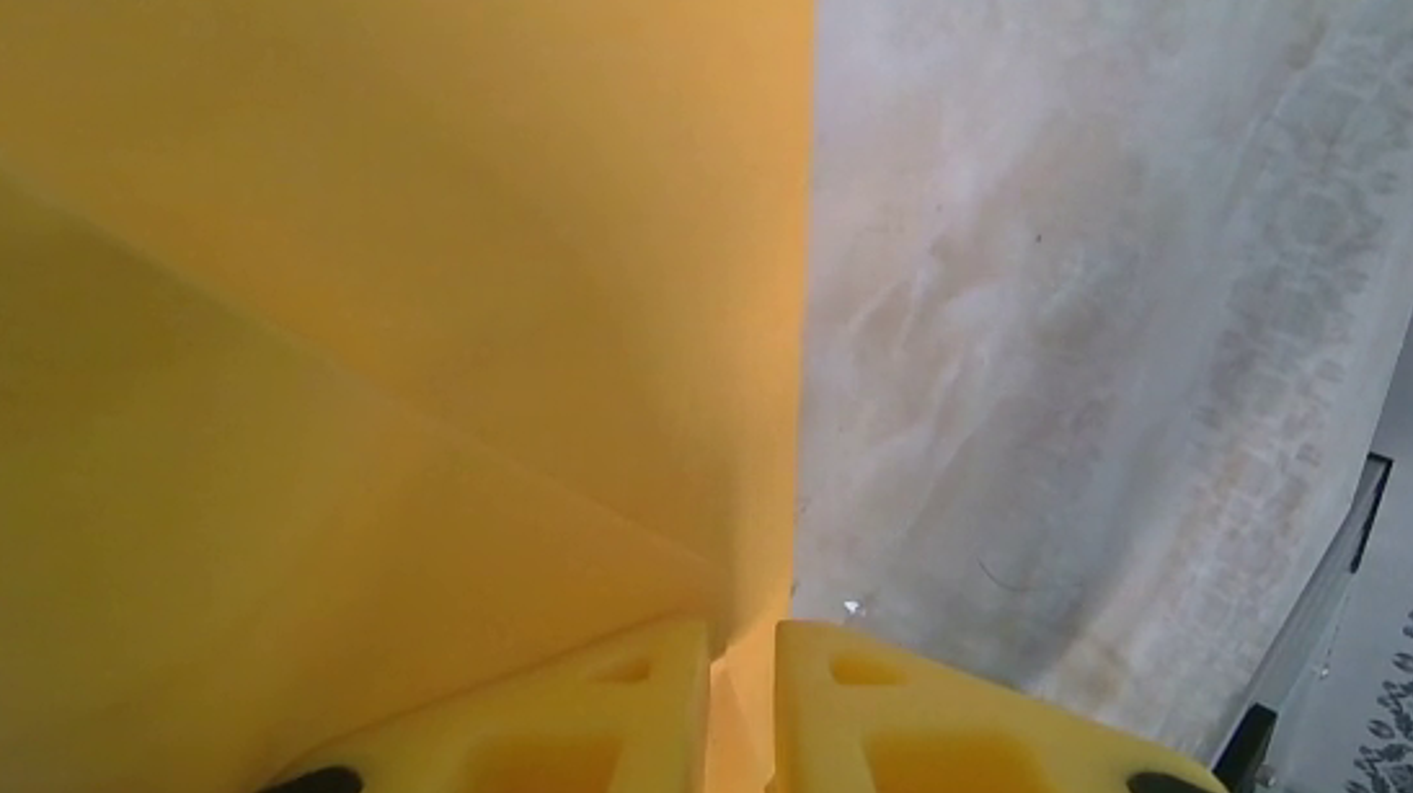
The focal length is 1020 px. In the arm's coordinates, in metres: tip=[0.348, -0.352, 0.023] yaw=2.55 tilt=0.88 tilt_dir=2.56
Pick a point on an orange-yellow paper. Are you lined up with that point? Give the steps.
Orange-yellow paper: pixel (370, 91)
Where the gripper would land if it went straight down: (721, 652)
Gap right in the image ≈ -0.026 m
Gap up in the image ≈ 0.058 m
Image right, in the arm's axes = (cos(yaw), sin(yaw)) = (cos(2.55), sin(2.55)) = (-0.830, 0.558)
Image up, in the arm's axes = (-sin(yaw), cos(yaw)) = (-0.558, -0.830)
Move = gap right × image right + gap up × image up = -0.026 × (-0.830, 0.558) + 0.058 × (-0.558, -0.830) = (-0.011, -0.063) m
New position = tip + move = (0.348, -0.352) + (-0.011, -0.063) = (0.337, -0.415) m
Distance to move = √((-0.011)² + (-0.063)²) = 0.064 m
Lined up (within 0.02 m)? 0.064 ≥ 0.02, so no
